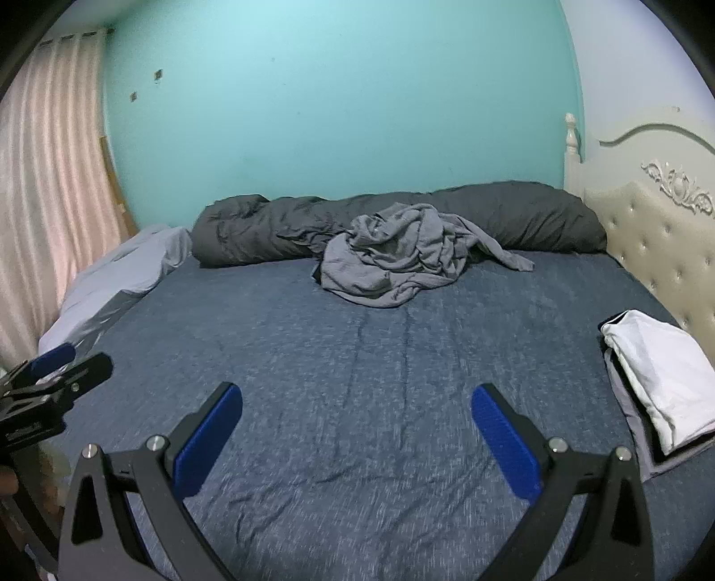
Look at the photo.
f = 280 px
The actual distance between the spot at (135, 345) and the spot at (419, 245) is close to 0.952 m.
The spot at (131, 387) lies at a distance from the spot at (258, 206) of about 0.931 m.
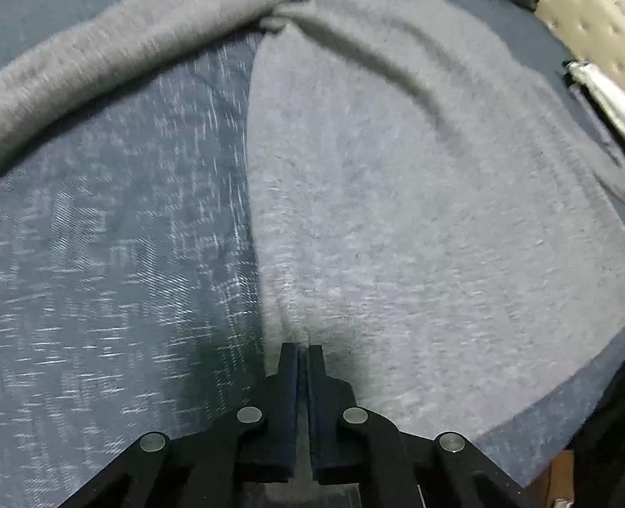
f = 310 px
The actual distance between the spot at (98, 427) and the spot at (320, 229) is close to 0.157 m.
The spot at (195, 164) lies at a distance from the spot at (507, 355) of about 0.239 m.
